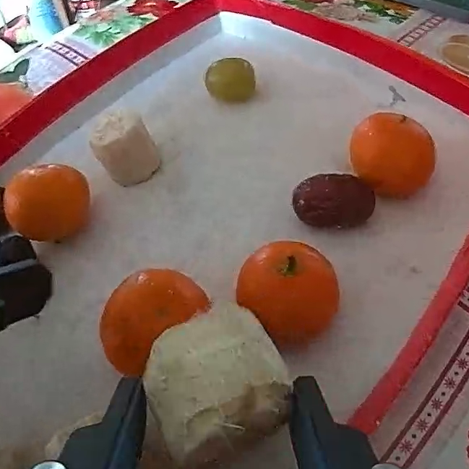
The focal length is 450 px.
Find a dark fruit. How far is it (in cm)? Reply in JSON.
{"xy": [329, 199], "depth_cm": 16.1}
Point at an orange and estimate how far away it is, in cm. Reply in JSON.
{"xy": [390, 147], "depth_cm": 15.8}
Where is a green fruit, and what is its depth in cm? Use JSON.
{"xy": [229, 79], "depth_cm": 20.5}
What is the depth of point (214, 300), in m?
0.162
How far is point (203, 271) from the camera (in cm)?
16.9
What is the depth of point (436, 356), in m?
0.144
